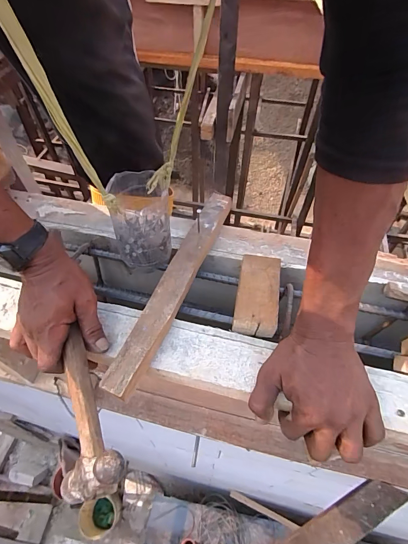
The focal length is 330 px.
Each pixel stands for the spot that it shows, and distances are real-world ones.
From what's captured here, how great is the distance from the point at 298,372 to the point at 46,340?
0.848 ft

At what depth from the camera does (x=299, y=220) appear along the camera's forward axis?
2.42 m

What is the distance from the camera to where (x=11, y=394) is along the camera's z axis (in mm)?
1413

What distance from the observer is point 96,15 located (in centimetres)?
39.8

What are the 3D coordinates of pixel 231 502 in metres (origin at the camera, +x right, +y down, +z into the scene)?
(0.192, 1.632, 2.254)

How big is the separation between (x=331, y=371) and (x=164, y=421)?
453mm

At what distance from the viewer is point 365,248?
0.28 metres

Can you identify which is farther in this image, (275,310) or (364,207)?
(275,310)

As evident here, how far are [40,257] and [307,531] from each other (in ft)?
2.06

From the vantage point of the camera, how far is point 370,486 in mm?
595

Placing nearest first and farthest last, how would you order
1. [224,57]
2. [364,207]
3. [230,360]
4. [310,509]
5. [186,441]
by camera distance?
[364,207] < [230,360] < [224,57] < [186,441] < [310,509]

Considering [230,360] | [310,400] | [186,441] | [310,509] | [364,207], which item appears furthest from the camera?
[310,509]

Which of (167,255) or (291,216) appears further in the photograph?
(291,216)

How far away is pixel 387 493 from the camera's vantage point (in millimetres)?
584

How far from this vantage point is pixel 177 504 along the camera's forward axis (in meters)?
2.30

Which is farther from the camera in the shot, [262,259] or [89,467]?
[262,259]

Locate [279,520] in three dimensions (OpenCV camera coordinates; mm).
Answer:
(504, 1670, 2139)

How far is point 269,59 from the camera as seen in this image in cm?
132.5

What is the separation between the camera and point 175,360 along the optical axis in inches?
14.38

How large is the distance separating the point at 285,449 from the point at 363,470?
14.6cm

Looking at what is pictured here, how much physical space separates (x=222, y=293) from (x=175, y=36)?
4.266 feet

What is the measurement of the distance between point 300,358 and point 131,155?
374 mm

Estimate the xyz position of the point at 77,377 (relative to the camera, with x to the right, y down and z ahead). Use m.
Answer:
(-0.129, 0.108, 0.327)
